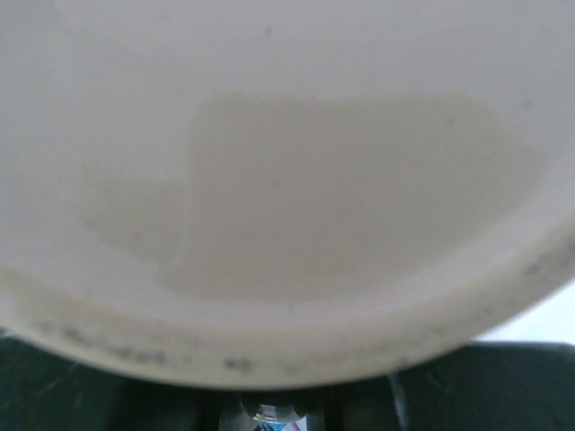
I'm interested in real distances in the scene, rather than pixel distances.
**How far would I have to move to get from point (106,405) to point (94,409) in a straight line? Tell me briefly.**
Just about 1 millimetre.

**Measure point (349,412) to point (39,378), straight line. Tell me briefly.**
Roughly 28 millimetres in a straight line.

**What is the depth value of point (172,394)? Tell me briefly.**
32 millimetres.

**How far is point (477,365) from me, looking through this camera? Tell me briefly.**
Its depth is about 33 millimetres.

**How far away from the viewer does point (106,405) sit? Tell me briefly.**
Maybe 30 millimetres.

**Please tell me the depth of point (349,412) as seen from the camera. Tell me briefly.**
Somewhere near 30 millimetres.

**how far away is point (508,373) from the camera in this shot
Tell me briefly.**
About 32 millimetres.

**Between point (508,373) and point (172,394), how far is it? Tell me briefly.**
Roughly 31 millimetres.

